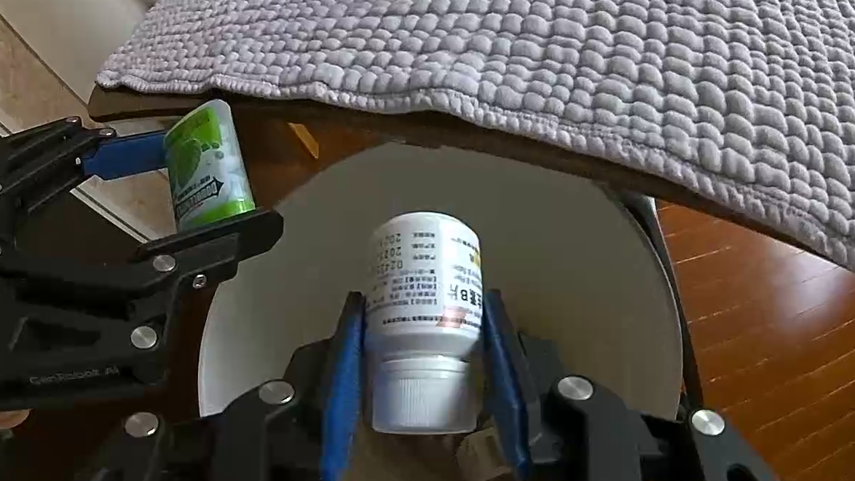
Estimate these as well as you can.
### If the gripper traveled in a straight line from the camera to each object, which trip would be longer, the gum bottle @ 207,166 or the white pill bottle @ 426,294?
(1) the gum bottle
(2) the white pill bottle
(1) the gum bottle

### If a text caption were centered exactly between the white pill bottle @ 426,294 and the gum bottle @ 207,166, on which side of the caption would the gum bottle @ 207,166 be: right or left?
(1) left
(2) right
(1) left

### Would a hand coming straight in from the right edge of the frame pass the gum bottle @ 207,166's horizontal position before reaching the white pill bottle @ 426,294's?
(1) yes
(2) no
(2) no

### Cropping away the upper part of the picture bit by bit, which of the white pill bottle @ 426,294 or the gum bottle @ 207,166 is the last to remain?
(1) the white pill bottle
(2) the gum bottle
(1) the white pill bottle

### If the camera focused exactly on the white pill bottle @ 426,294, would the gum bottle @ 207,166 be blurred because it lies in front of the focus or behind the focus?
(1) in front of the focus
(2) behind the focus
(2) behind the focus

